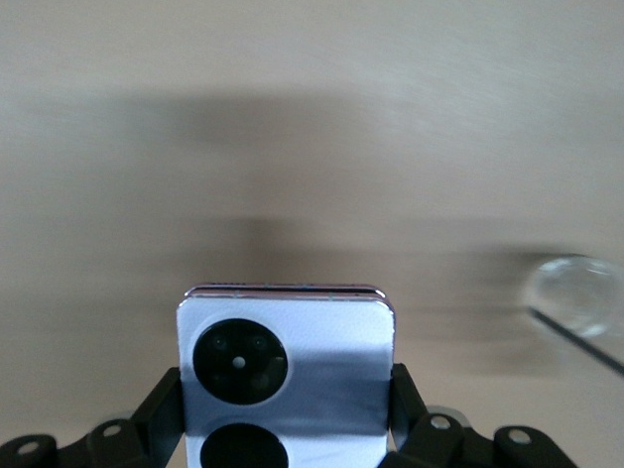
Input: How far is the spot at 387,132 from me, looking through this camera? A rough figure will do.
Output: about 0.24 metres
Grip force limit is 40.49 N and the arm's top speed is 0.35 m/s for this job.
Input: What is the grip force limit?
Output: 40.49 N
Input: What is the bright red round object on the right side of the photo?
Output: The round object on the right isn't red; it is clear and see-through.
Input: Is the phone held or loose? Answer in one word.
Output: Held
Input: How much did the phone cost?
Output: The photo can't show what the phone cost.
Input: What is the distance between the camera and the phone seen at 288,365? A rough figure will do.
Output: about 0.13 metres
Input: In this picture, how far from the camera is the point seen at 580,343? A rough figure will do.
Output: about 0.27 metres
